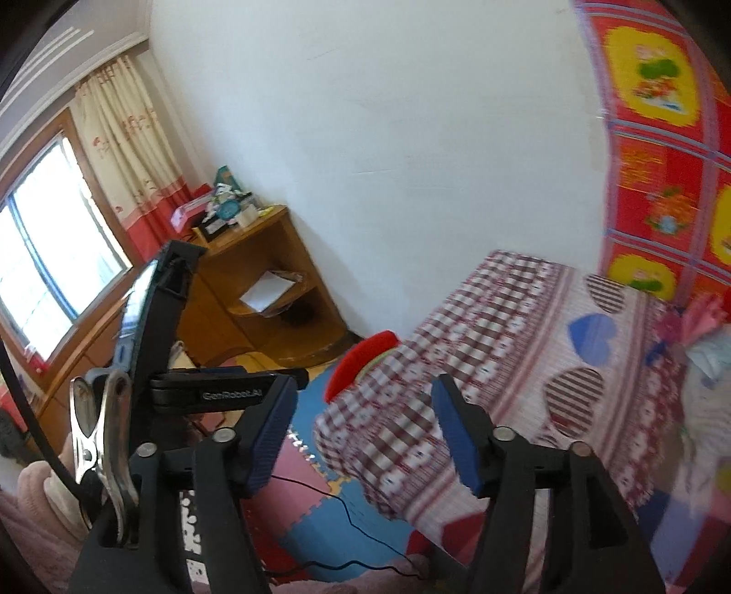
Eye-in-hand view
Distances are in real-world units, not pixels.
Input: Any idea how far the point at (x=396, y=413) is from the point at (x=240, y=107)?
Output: My estimate is 105.9 centimetres.
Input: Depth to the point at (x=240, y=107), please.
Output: Looks like 74.2 centimetres.
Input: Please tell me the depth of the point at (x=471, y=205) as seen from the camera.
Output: Looks like 43.9 centimetres.
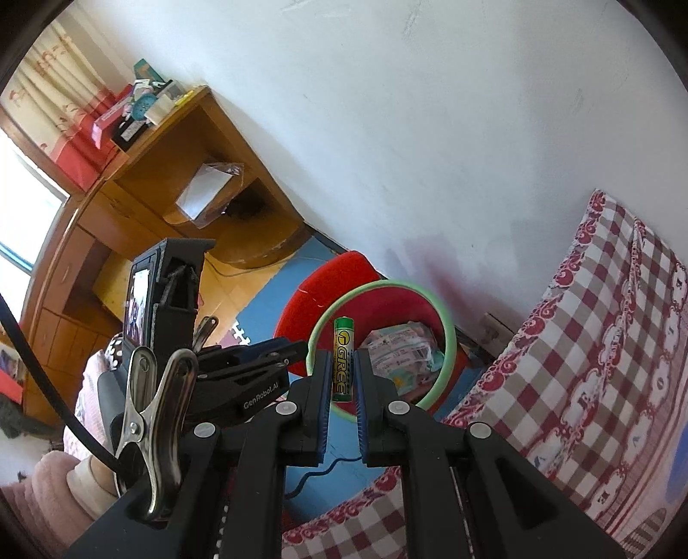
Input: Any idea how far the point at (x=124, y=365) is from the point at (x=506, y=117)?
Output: My estimate is 32.5 centimetres.
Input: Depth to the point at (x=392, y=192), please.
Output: Looks like 40.6 centimetres.
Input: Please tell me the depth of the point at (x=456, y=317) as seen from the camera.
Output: Looks like 66.3 centimetres.
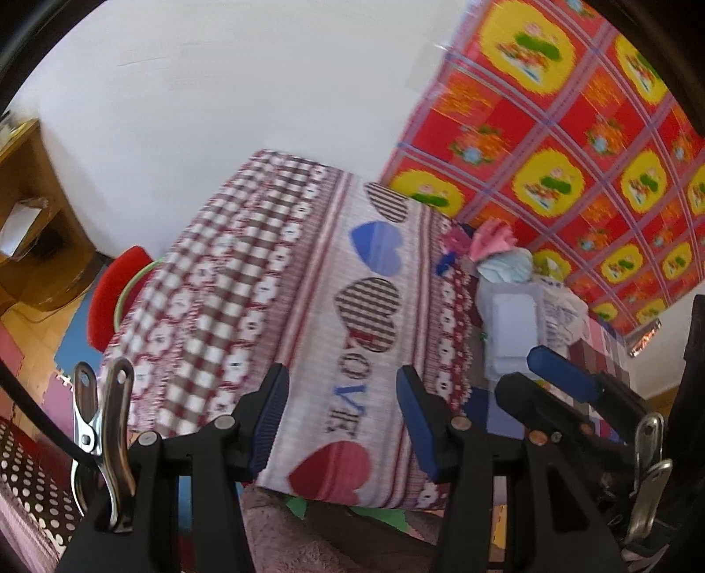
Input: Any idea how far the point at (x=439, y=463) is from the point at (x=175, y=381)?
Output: My estimate is 21.3 centimetres.
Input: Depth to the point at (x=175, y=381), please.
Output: Looks like 19.1 centimetres.
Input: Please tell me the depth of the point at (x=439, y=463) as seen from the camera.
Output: Looks like 6.3 centimetres.
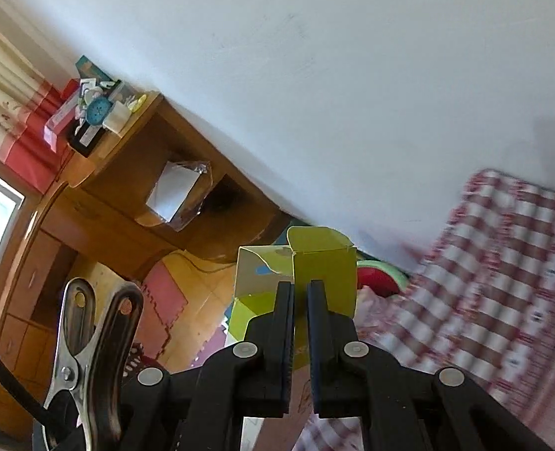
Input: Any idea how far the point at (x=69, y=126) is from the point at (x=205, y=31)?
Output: My estimate is 101.8 centimetres.
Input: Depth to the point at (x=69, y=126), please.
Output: Looks like 99.8 centimetres.
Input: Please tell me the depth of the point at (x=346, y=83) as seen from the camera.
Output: Looks like 27.7 centimetres.
